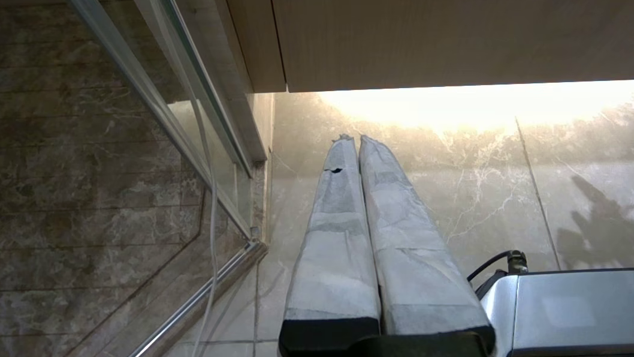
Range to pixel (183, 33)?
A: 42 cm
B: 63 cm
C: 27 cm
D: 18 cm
A: 42 cm
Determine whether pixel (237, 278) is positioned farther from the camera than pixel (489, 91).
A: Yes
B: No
B: No
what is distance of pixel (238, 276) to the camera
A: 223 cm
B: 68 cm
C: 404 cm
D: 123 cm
B: 68 cm
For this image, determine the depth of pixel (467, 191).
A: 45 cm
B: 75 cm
B: 75 cm
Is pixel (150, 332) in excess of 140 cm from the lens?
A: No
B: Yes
A: No
